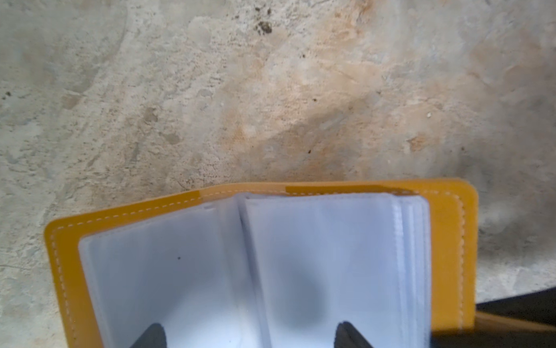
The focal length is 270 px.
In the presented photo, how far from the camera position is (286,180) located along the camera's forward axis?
0.394ft

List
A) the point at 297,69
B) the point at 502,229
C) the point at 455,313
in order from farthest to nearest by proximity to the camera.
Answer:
the point at 502,229 → the point at 297,69 → the point at 455,313

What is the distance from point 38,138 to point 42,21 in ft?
0.145

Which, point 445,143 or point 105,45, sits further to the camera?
point 445,143

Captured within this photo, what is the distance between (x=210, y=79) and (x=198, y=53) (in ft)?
0.035

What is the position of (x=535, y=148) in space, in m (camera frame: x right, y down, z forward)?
(0.114, -0.011, 0.133)

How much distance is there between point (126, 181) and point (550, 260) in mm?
202

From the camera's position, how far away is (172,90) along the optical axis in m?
0.109

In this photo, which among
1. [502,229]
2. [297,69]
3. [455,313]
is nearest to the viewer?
[455,313]

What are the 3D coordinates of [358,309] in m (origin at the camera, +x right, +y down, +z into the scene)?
(0.029, 0.047, 0.102)

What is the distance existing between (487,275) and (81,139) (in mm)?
196

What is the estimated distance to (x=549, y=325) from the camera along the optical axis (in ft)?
0.283

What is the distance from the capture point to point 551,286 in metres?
0.143

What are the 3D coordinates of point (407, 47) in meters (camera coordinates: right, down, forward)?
(0.053, -0.049, 0.119)

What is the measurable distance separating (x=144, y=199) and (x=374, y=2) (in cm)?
12.4

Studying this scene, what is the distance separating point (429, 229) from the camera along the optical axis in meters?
0.091

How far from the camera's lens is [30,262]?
0.110 metres

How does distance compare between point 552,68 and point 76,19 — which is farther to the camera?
point 552,68

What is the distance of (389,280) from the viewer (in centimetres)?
9.6

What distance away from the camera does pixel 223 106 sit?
0.369 feet

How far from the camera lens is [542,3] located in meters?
0.124

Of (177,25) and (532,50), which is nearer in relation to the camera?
(177,25)
